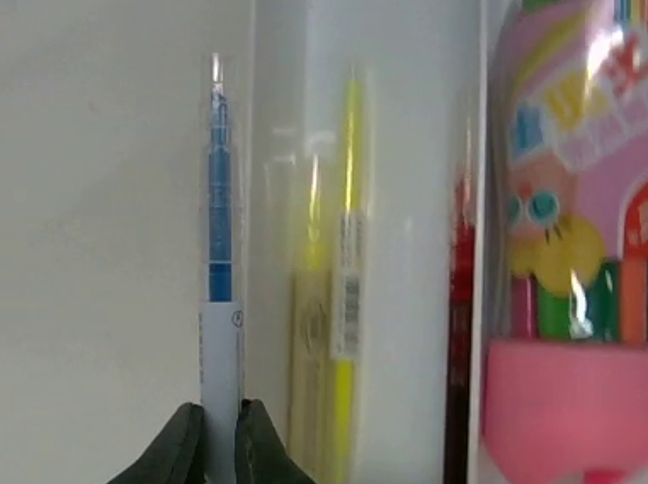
Shove the yellow pen located at <342, 291> toward the blue pen located at <220, 282>: does it go left or right in this picture?
Left.
Were the pink marker pack located at <585, 257> swapped with the blue pen located at <220, 282>, would the pink marker pack located at <585, 257> move toward the left side of the frame?
Yes.
Someone meant to say 'the left one' of the pink marker pack located at <585, 257> and the yellow pen located at <342, 291>, as the camera sees them, but said 'the right one' by mistake. Which did they intend, the pink marker pack located at <585, 257> or the yellow pen located at <342, 291>?
The yellow pen.
